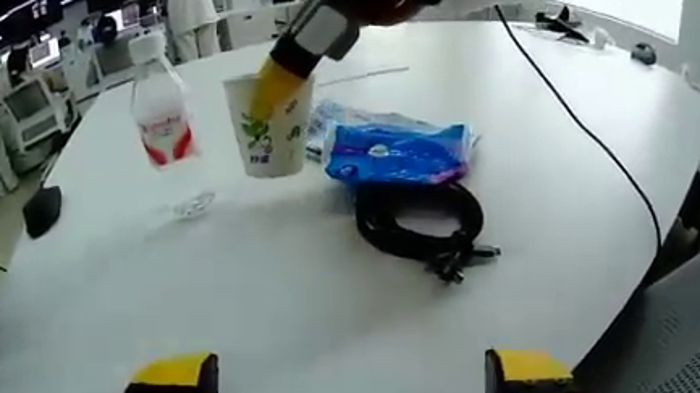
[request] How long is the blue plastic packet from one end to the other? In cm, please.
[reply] Approx. 13.1 cm
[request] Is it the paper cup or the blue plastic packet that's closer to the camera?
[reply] The paper cup
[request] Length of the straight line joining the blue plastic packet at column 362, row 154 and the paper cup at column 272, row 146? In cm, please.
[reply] Approx. 10.0 cm
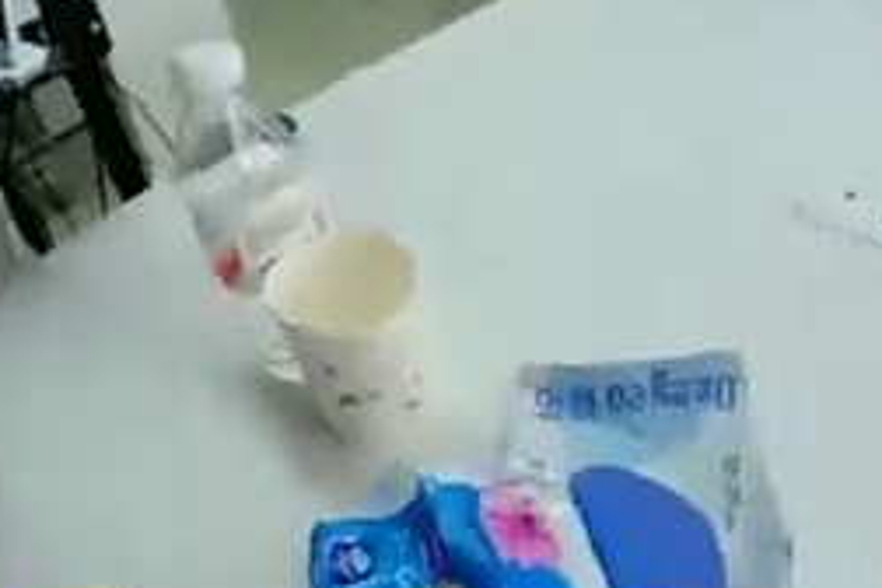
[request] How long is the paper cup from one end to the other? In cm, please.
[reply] Approx. 9.8 cm
